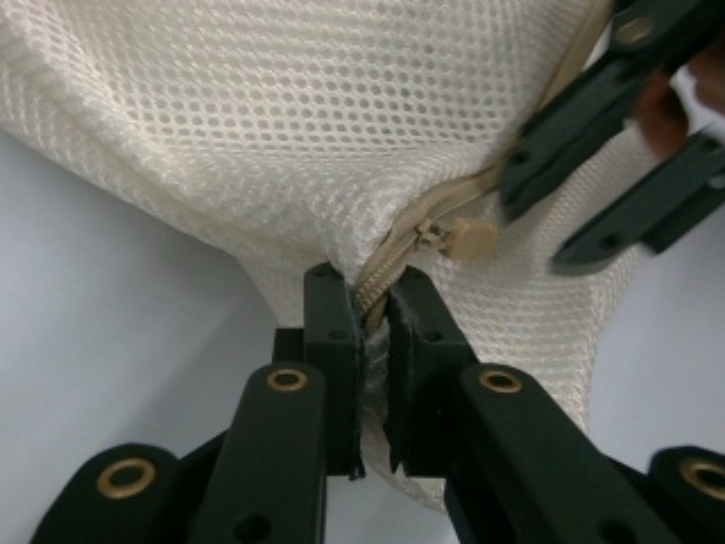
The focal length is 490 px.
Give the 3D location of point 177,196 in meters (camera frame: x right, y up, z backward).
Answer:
(-0.050, 0.020, -0.129)

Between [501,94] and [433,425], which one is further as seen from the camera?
[501,94]

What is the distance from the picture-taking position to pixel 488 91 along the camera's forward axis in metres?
0.160

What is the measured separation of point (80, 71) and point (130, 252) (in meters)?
0.058

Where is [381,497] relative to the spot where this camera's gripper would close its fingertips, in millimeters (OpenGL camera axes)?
(6, -56, -26)

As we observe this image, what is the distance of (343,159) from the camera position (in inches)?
5.50

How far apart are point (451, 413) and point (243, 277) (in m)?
0.106

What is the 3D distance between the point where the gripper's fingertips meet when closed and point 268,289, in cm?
4.3

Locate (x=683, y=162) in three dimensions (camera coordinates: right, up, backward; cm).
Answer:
(7.4, 2.5, -12.0)

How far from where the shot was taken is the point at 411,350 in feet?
0.261

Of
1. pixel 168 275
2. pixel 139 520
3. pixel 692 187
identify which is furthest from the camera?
pixel 168 275

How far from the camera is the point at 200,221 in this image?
136 millimetres

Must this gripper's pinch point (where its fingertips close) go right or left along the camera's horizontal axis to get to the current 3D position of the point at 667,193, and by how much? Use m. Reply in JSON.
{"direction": "right", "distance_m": 0.072}

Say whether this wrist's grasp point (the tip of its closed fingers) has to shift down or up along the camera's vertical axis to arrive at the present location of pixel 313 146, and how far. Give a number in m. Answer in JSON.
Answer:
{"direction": "up", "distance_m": 0.047}

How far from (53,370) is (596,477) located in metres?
0.139

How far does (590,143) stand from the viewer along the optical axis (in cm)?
14.7

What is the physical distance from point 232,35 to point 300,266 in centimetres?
7.3

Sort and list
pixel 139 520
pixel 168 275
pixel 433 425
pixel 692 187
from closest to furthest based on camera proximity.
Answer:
1. pixel 139 520
2. pixel 433 425
3. pixel 692 187
4. pixel 168 275

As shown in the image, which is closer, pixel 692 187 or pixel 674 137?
pixel 692 187

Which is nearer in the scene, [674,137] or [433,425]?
[433,425]

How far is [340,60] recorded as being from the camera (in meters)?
0.154

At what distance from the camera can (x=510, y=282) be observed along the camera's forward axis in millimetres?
171

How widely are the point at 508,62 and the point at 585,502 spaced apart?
0.138 metres

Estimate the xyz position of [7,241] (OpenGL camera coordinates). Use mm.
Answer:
(-115, 10, -150)

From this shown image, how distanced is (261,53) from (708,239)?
21.5 centimetres

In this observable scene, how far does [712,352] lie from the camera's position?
0.662ft

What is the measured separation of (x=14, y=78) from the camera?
0.126 metres
